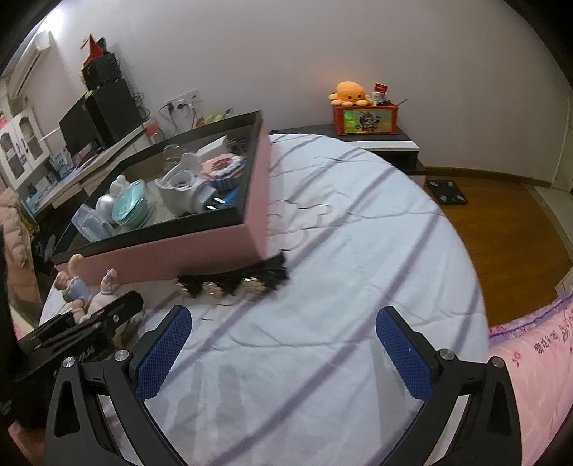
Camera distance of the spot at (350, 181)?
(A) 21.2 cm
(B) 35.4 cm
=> (A) 21.2 cm
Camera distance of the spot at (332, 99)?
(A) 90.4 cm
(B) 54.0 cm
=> (A) 90.4 cm
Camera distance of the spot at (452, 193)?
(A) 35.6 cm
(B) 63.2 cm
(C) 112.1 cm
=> (C) 112.1 cm
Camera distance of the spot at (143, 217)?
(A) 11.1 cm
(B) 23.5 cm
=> (B) 23.5 cm
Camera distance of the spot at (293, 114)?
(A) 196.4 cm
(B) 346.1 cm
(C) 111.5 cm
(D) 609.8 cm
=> (C) 111.5 cm
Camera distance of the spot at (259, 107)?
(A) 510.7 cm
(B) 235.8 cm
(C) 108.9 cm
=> (C) 108.9 cm
